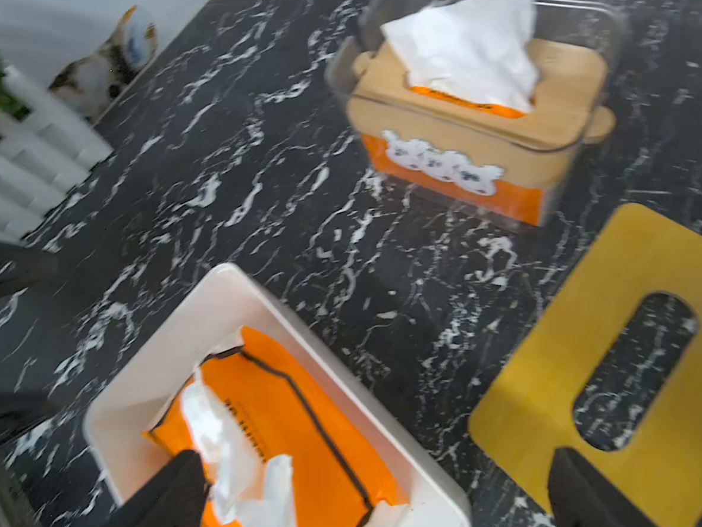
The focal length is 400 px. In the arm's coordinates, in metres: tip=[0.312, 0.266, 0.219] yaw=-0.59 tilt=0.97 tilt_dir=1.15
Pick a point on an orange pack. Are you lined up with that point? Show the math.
Orange pack: at (277, 402)
Where the gripper would land if lowered vertically: (452, 468)
Gap right in the image: about -0.097 m
Gap up in the image: about 0.033 m
Image right, in the arm's axes = (cos(yaw), sin(yaw)) = (cos(-0.59), sin(-0.59)) = (0.831, -0.556)
Image up, in the arm's axes = (-sin(yaw), cos(yaw)) = (0.556, 0.831)
Move = gap right * image right + gap up * image up = -0.097 * (0.831, -0.556) + 0.033 * (0.556, 0.831) = (-0.062, 0.081) m
Goal = tip + move = (0.312, 0.266) + (-0.062, 0.081) = (0.250, 0.347) m
Distance to move = sqrt((-0.062)^2 + 0.081^2) = 0.102 m
Lined up (within 0.02 m)? 0.102 >= 0.02, so no
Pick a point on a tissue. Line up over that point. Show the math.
Tissue: at (460, 44)
Where the gripper would land if lowered vertically: (452, 468)
Gap right in the image: about 0.035 m
Gap up in the image: about 0.227 m
Image right, in the arm's axes = (cos(yaw), sin(yaw)) = (cos(-0.59), sin(-0.59)) = (0.831, -0.556)
Image up, in the arm's axes = (-sin(yaw), cos(yaw)) = (0.556, 0.831)
Move = gap right * image right + gap up * image up = 0.035 * (0.831, -0.556) + 0.227 * (0.556, 0.831) = (0.155, 0.169) m
Goal = tip + move = (0.312, 0.266) + (0.155, 0.169) = (0.467, 0.435) m
Distance to move = sqrt(0.155^2 + 0.169^2) = 0.229 m
Lined up already (within 0.02 m)? 0.229 >= 0.02, so no
